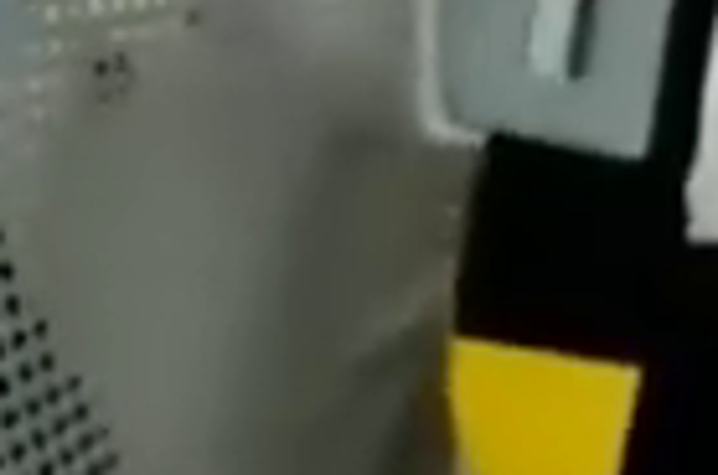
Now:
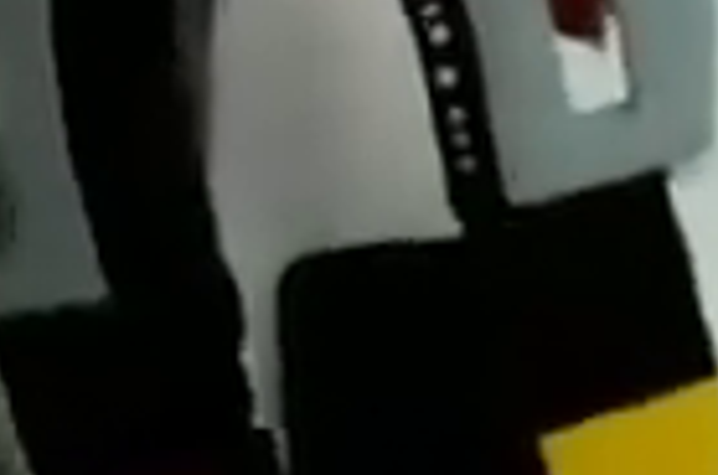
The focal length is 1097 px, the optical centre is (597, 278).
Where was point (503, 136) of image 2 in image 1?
out of view
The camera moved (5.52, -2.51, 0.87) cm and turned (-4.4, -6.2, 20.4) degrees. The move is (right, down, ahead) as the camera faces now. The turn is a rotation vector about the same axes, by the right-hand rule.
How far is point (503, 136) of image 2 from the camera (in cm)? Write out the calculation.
Match in image 1: out of view, so can't triangulate
Depth by eye ≈ 9.5 cm
